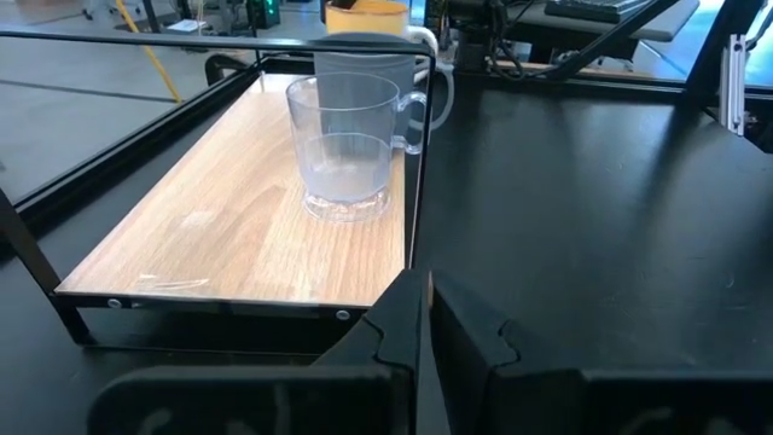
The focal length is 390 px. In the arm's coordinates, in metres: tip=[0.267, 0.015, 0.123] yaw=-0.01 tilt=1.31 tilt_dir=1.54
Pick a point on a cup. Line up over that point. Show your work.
Cup: at (344, 125)
Spot straight below the gripper: below the image
Error right in the image ~ -0.037 m
Error up in the image ~ 0.151 m
Image right, in the arm's axes = (cos(yaw), sin(yaw)) = (cos(-0.01), sin(-0.01)) = (1.000, -0.010)
Image up, in the arm's axes = (-sin(yaw), cos(yaw)) = (0.010, 1.000)
Move = error right * image right + error up * image up = -0.037 * (1.000, -0.010) + 0.151 * (0.010, 1.000) = (-0.035, 0.151) m
Goal = tip + move = (0.267, 0.015) + (-0.035, 0.151) = (0.232, 0.166) m
Distance to move = sqrt((-0.035)**2 + 0.151**2) = 0.155 m
Lined up to begin with (within 0.02 m)? 0.155 >= 0.02, so no
